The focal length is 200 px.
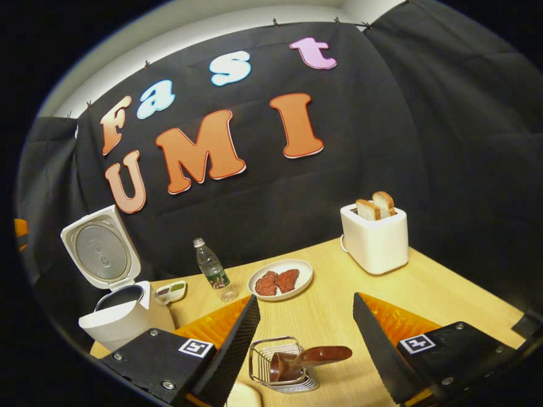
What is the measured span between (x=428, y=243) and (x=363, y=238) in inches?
25.11

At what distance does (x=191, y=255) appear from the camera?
82.5 cm

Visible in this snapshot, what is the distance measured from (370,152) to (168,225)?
0.948 meters

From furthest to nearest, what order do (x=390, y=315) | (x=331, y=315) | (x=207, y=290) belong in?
(x=207, y=290), (x=331, y=315), (x=390, y=315)

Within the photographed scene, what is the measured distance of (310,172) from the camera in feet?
2.428

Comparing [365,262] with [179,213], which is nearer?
[365,262]

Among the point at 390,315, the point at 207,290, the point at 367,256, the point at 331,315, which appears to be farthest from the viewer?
the point at 207,290

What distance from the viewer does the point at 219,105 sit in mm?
698

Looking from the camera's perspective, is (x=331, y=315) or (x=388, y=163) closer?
(x=331, y=315)

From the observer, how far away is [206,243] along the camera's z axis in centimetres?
80.9

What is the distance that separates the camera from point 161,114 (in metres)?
0.708

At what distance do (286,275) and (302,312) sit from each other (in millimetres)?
167

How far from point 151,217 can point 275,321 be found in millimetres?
753

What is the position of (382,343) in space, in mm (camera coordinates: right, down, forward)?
(51, 79, 61)

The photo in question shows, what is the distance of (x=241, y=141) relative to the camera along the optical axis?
2.379 feet

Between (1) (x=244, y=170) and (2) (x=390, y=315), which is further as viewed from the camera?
(1) (x=244, y=170)

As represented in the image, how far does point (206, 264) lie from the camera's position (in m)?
0.484

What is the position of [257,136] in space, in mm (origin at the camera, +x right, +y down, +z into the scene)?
(-62, -294, 721)

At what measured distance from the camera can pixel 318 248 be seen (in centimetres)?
67.8

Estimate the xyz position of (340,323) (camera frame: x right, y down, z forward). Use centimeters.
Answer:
(12.3, 26.4, 29.4)

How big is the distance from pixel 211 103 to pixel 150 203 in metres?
0.557

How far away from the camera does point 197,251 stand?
48.9cm

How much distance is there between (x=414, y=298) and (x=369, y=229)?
19.9 cm
